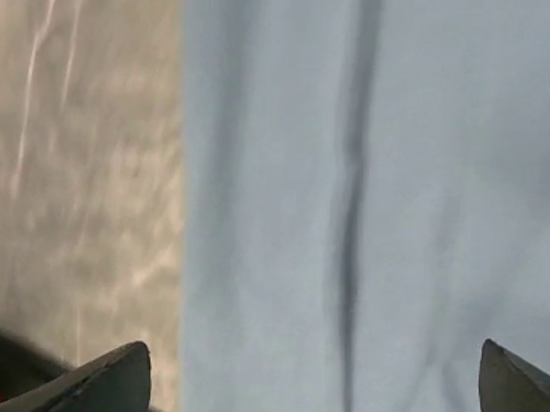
Input: how far is the cloth at (x=518, y=134) off the gripper centerline, left or right? Tell me briefly.
Output: The off-center distance of the cloth at (x=518, y=134) from the gripper centerline is 7.7 centimetres right.
